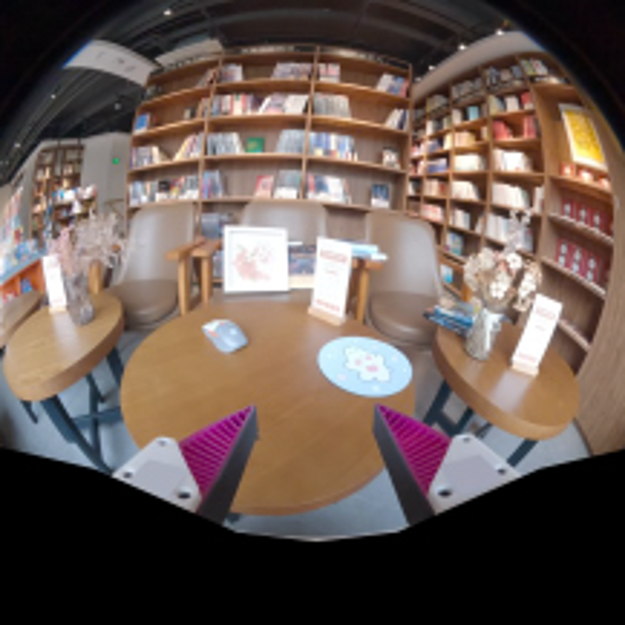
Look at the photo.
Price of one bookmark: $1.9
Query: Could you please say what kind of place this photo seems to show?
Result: A bookshop or library seating area
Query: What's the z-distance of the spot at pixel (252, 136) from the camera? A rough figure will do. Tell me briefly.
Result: The camera is 179 centimetres from the spot at pixel (252, 136).
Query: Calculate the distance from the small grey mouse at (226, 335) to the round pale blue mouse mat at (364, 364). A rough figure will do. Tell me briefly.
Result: It's about 30 centimetres.
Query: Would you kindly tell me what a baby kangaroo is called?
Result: A joey
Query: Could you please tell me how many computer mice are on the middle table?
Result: There is one computer mouse.
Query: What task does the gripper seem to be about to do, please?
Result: Possibly moving the mouse onto the mat
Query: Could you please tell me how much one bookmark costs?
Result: $1.9
